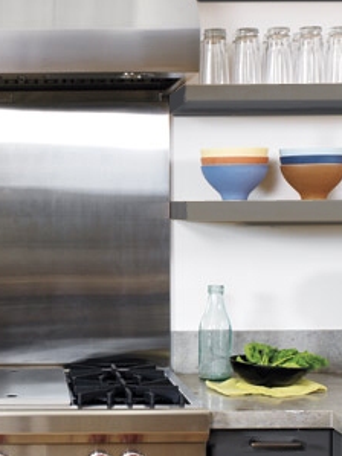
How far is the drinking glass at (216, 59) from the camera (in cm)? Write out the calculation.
Opposite edges: (214, 28), (214, 84)
Actual size ≈ 15.4 cm
Size in pixels = 84 − 28 = 56 px
Focal length ≈ 1200 px
Distance from the camera = focal length × actual size ÷ size in pixels = 1200 × 15.4 ÷ 56 = 330.0 cm
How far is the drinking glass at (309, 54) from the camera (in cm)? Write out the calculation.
Opposite edges: (309, 26), (309, 83)
Actual size ≈ 15.5 cm
Size in pixels = 83 − 26 = 57 px
Distance from the camera = focal length × actual size ÷ size in pixels = 1200 × 15.5 ÷ 57 = 326.3 cm
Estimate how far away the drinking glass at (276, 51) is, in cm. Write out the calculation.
Opposite edges: (278, 26), (277, 83)
Actual size ≈ 15.4 cm
Size in pixels = √((278 − 277)² + (83 − 26)²) = 57 px
Distance from the camera = focal length × actual size ÷ size in pixels = 1200 × 15.4 ÷ 57 = 324.2 cm
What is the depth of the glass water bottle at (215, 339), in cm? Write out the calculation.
Opposite edges: (215, 284), (215, 381)
Actual size ≈ 26.2 cm
Size in pixels = 381 − 284 = 97 px
Distance from the camera = focal length × actual size ÷ size in pixels = 1200 × 26.2 ÷ 97 = 324.1 cm
